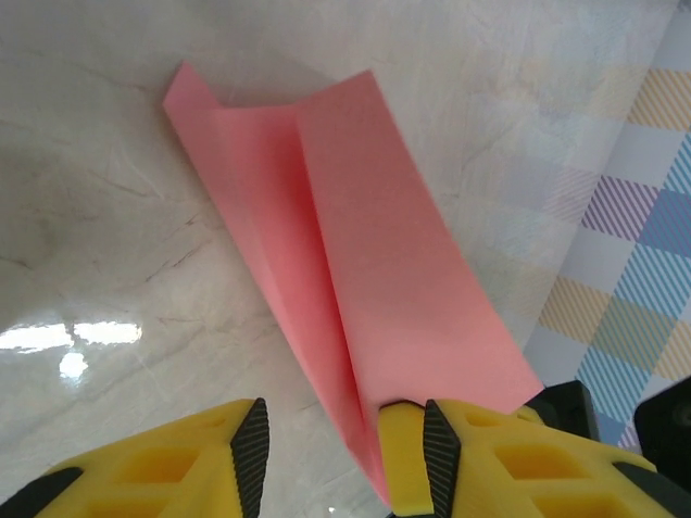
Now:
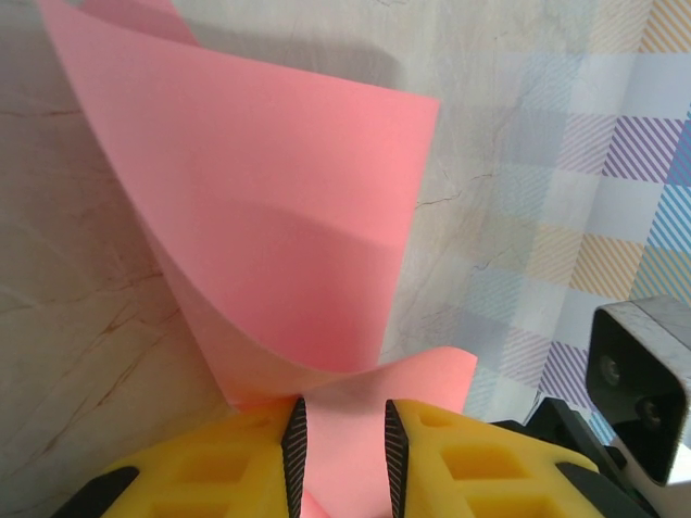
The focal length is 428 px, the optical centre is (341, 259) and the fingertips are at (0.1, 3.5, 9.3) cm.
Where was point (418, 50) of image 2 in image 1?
[403, 95]
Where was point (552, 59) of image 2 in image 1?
[524, 115]
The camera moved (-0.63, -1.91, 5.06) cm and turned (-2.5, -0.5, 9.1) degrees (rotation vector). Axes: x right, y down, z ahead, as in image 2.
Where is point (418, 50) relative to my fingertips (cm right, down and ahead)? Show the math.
Match in image 1: (403, 95)
Lens distortion: small
Corrected for the turn = (403, 95) rotated by (2.5, 0.5, -9.1) degrees = (379, 65)
Parallax in x = 379 - 418 = -39 px
Pixels from centre = 379 - 341 = 38 px
Depth = (focal length · move right - pixels from centre · move ahead) / parallax = (428 · (-0.63) - 38 · 5.06) / (-39) = (-269.64 - 192.28) / (-39) = -461.92 / (-39) = 11.8 cm
Right of the camera = (x - centre x) · depth / focal length = (418 - 341) · 11.8 / 428 = 2.1 cm
Down from the camera = (y - centre y) · depth / focal length = (50 - 259) · 11.8 / 428 = -5.8 cm
Offset = (right, down, depth) - fingertips = (2.1, -5.8, 11.8) - (0.1, 3.5, 9.3) = (2.0, -9.3, 2.5) cm
Between the fingers? no
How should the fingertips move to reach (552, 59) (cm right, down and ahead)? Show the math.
Match in image 1: (524, 115)
Lens distortion: small
Corrected for the turn = (524, 115) rotated by (2.5, 0.5, -9.1) degrees = (504, 65)
Parallax in x = 504 - 552 = -48 px
Pixels from centre = 504 - 341 = 163 px
Depth = (focal length · move right - pixels from centre · move ahead) / parallax = (428 · (-0.63) - 163 · 5.06) / (-48) = (-269.64 - 824.78) / (-48) = -1094.42 / (-48) = 22.8 cm
Right of the camera ≈ 11.4 cm
Down from the camera ≈ -10.9 cm
Offset = (right, down, depth) - fingertips = (11.4, -10.9, 22.8) - (0.1, 3.5, 9.3) = (11.3, -14.4, 13.5) cm
Between the fingers? no
